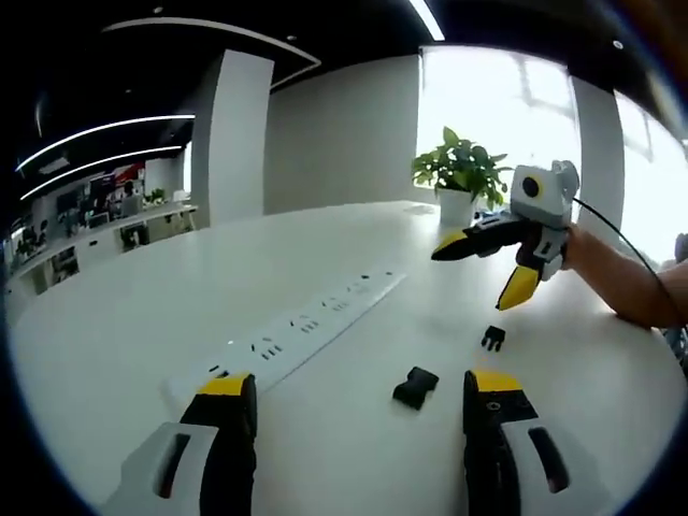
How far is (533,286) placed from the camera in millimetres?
152

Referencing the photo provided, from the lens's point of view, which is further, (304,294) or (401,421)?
(304,294)

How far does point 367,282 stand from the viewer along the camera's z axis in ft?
0.942

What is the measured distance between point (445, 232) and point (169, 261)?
2.243 ft

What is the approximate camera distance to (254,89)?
5.503ft

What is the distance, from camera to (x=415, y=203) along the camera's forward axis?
56.88 inches

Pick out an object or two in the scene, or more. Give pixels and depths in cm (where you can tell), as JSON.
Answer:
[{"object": "white table", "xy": [129, 312]}, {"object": "potted plant", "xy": [460, 172], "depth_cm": 63.3}, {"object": "long white power strip", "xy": [301, 328], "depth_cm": 19.2}]

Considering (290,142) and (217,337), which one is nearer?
(217,337)

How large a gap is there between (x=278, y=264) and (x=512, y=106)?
99.93 inches

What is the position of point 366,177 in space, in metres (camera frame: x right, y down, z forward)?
(0.127, -1.015, 2.351)

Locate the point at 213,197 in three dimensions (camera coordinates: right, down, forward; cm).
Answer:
(-139.5, -72.6, 185.8)

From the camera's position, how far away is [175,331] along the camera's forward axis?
0.528ft

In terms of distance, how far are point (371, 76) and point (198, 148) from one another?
2059 millimetres

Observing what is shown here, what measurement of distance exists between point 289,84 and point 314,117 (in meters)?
0.820

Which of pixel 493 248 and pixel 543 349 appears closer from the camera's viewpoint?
pixel 543 349

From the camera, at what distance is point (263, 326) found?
0.190 m

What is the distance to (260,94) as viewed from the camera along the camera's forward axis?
5.791ft

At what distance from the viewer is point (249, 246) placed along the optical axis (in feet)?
1.349
